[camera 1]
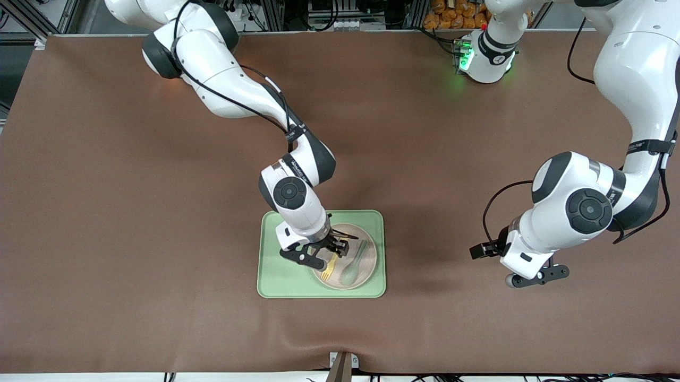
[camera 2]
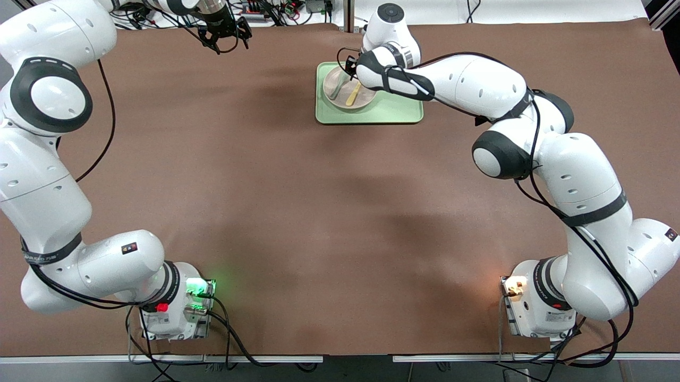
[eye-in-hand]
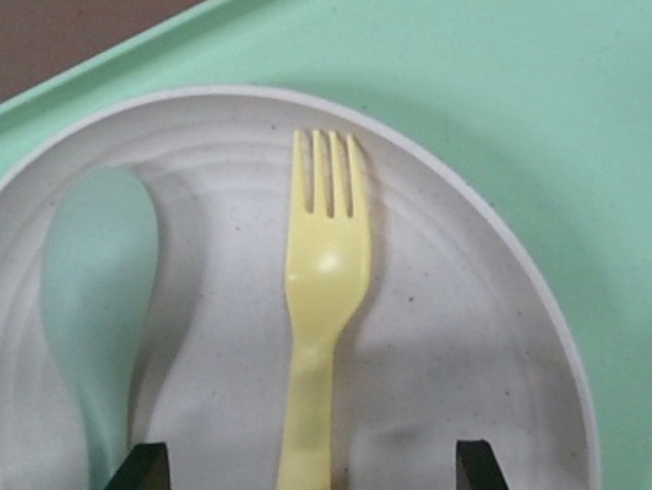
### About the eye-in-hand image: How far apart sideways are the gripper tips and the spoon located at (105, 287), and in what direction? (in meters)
0.059 m to the left.

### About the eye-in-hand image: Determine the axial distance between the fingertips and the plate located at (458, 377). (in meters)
0.028 m.

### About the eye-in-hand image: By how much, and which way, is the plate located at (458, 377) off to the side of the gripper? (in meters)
0.039 m to the right.

